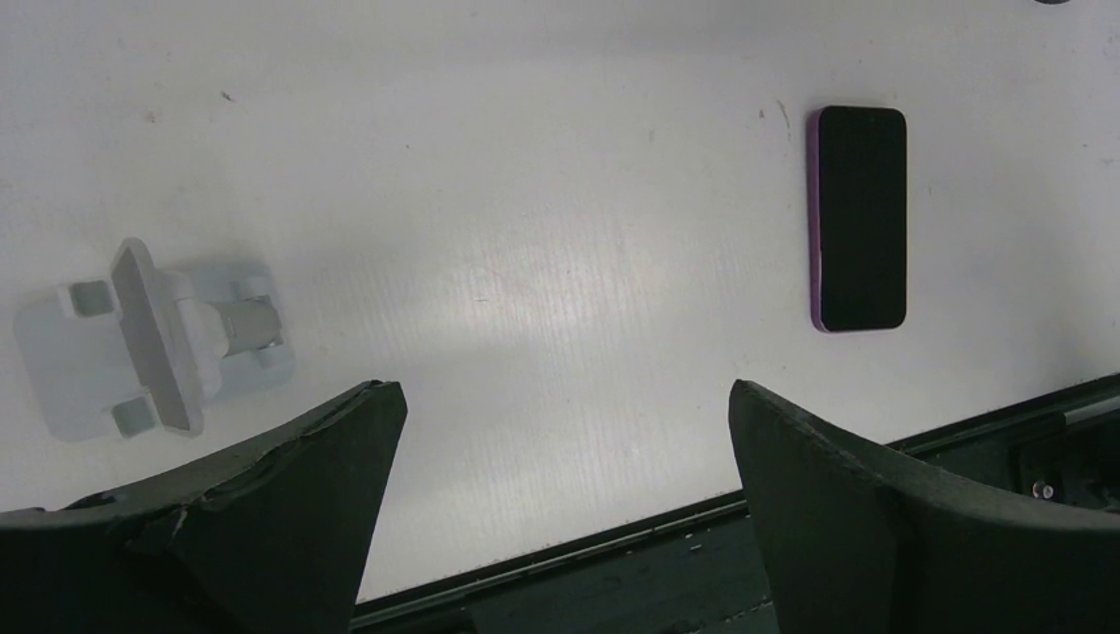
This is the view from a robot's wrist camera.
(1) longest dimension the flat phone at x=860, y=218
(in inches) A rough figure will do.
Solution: 6 inches
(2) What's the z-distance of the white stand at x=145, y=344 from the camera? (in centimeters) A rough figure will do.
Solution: 19 centimeters
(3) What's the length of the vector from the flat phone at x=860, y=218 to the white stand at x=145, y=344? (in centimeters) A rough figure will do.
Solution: 39 centimeters
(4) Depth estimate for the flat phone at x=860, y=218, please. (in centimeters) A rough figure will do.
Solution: 38 centimeters
